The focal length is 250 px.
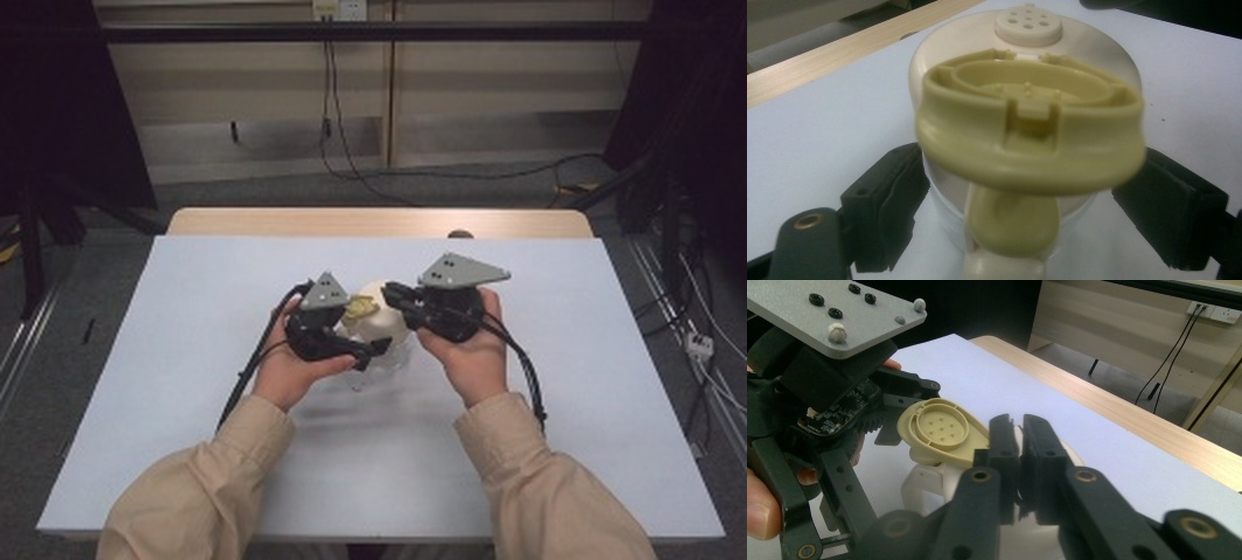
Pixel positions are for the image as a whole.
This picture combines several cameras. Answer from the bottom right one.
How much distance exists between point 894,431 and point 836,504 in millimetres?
66

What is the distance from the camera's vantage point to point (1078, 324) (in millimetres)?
1441

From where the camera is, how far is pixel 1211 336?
1.078 meters

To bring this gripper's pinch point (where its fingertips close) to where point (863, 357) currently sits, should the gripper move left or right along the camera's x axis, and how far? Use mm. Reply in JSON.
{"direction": "left", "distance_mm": 66}

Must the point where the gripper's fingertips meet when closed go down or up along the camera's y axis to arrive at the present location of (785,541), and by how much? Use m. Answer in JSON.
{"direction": "down", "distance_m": 0.040}

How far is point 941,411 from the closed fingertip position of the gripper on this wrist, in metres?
0.046

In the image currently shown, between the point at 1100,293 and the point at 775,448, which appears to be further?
the point at 1100,293

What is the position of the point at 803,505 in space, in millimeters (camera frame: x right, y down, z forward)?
(-77, 35, 102)

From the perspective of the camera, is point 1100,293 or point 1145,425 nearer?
point 1145,425

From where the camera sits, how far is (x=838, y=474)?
11.5cm

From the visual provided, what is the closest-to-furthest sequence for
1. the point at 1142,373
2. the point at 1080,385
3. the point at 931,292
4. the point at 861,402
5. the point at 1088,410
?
the point at 861,402, the point at 1088,410, the point at 1080,385, the point at 931,292, the point at 1142,373

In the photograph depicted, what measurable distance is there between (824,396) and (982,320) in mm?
967

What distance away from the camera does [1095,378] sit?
1.772 metres

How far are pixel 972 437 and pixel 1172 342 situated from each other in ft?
4.556

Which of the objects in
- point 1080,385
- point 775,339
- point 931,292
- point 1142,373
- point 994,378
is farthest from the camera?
point 1142,373

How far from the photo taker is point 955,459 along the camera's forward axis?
4.71 inches

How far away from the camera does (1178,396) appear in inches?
63.91

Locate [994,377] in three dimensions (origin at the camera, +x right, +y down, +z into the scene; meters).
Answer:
(0.000, -0.070, 0.420)

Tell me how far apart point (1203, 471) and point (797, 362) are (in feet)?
1.362

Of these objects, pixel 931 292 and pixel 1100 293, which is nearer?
pixel 931 292

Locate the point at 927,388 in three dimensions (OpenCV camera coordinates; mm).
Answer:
(-47, -22, 179)

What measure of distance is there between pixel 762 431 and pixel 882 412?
0.189 feet

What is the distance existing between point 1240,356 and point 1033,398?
3.928ft

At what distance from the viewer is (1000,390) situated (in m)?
0.391

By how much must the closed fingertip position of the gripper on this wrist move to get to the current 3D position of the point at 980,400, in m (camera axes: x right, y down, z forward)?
(-0.028, -0.034, 0.256)

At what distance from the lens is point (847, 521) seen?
0.106 m

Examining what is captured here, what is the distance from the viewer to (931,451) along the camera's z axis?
0.117 m
